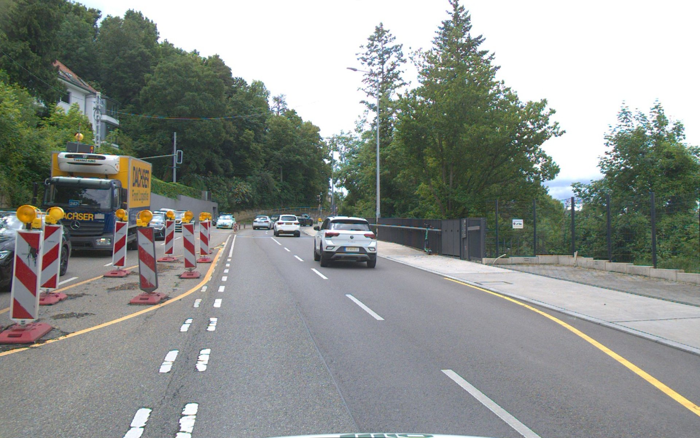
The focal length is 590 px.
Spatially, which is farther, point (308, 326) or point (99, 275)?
point (99, 275)

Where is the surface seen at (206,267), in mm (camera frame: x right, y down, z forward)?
(-4296, 1441, 17011)

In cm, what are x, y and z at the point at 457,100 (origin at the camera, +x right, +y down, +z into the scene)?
(444, -479, 2582)

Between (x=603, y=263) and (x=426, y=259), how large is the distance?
6.51 m

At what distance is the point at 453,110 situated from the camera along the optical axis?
24.8 meters

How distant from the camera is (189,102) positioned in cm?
7780

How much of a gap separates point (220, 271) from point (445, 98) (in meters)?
12.9

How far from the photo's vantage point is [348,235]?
1761cm

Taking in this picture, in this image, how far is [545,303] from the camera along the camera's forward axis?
11330 mm

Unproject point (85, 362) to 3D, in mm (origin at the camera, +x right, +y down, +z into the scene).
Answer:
(-2790, 1451, 6086)

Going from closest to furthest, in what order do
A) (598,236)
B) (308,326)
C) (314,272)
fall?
(308,326), (314,272), (598,236)

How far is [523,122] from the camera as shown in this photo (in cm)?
2387

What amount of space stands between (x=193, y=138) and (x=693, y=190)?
221 ft

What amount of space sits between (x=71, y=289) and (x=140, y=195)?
1204 cm

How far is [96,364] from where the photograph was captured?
6.07 metres

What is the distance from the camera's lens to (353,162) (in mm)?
63925

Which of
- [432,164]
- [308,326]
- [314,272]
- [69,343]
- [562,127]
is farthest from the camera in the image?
[432,164]

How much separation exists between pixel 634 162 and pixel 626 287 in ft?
29.6

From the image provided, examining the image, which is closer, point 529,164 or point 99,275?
point 99,275

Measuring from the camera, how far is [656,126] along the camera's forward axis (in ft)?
70.7

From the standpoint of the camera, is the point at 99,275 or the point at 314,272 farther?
the point at 314,272

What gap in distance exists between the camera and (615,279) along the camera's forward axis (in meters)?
15.4

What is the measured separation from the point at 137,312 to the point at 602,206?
17.5 m
